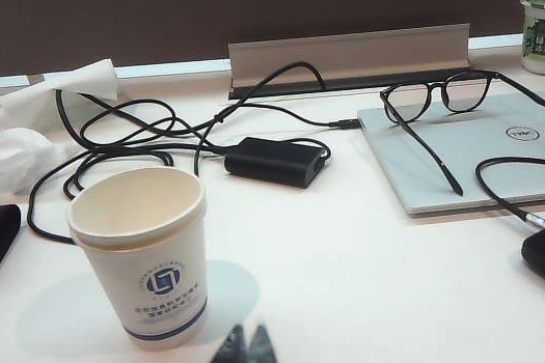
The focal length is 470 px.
Edge to edge, how wide is the white paper cup (centimetres)?
About 6.4cm.
how big is the white paper cup lengthwise
Answer in centimetres.
About 10.6cm.
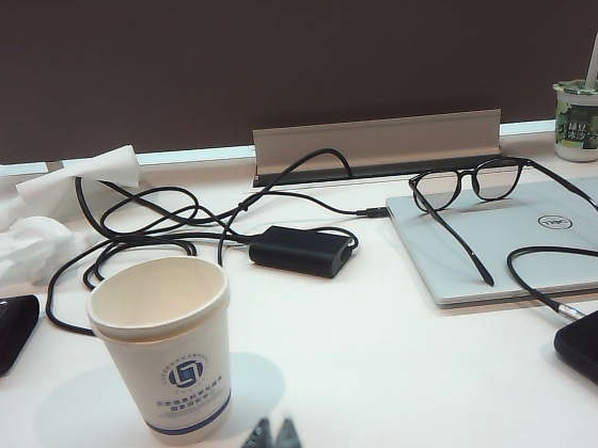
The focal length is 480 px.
Edge to edge, how wide is the cup (centimetres)?
About 6.4cm.
how big is the cup lengthwise
Answer in centimetres.
About 10.5cm.
